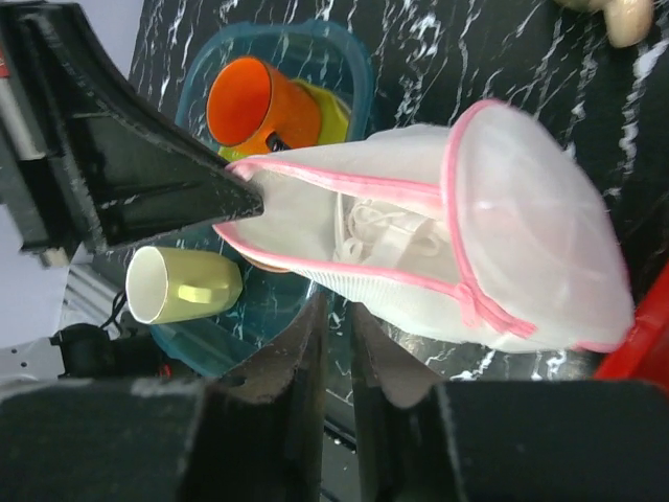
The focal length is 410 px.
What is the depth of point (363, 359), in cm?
9.2
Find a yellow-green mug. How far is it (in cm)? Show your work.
Pixel: (175, 284)
Opposite edges: (125, 284), (241, 284)
Apparent size = 241 - 125 = 116 px
Real size ~ 12.7 cm
Depth = focal length * real size / apparent size = 410 * 12.7 / 116 = 44.9 cm
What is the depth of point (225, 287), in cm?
45.6
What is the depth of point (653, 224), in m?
0.292
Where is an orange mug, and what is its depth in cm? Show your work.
Pixel: (258, 99)
Opposite edges: (211, 90), (319, 133)
Apparent size = sqrt((319 - 211)**2 + (133 - 90)**2) = 116 px
Real size ~ 11.4 cm
Depth = focal length * real size / apparent size = 410 * 11.4 / 116 = 40.3 cm
